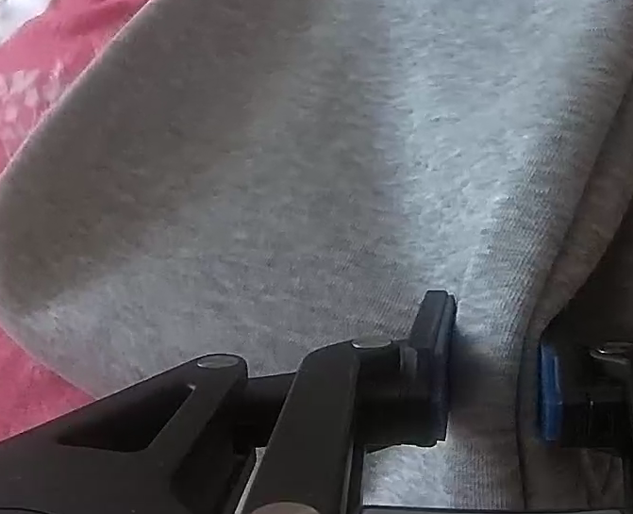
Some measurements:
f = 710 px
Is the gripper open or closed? Partly open
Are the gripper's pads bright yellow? No, the visible pads are blue and black, not yellow.
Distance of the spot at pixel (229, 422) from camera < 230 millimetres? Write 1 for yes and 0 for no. 1
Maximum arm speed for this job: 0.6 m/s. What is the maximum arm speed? 0.6 m/s
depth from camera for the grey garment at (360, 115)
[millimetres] Roughly 202 millimetres.
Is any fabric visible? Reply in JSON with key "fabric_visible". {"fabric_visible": true}
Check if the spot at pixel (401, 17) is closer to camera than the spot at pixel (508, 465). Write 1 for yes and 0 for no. 0
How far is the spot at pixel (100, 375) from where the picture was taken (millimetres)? Around 211 millimetres.
